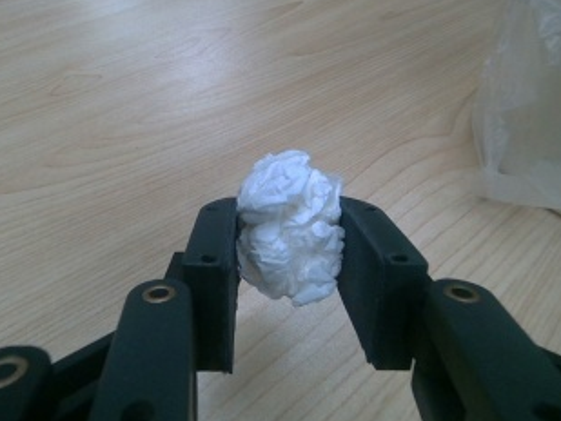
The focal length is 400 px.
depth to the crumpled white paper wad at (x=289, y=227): 97 mm
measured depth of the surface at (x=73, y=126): 205 mm
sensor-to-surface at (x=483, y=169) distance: 202 mm
